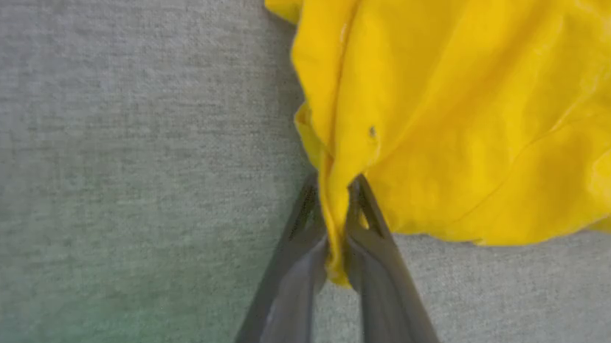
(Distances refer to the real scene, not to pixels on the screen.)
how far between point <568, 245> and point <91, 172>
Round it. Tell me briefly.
Around 16 cm, point to point.
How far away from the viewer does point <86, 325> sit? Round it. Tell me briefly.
9 cm, roughly.
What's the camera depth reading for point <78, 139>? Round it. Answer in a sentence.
It's roughly 9 cm from the lens.
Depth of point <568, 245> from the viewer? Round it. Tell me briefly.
Somewhere near 13 cm.
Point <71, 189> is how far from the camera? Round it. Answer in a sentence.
It's 9 cm away.
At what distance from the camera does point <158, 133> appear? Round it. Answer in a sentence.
The camera is 9 cm from point <158, 133>.
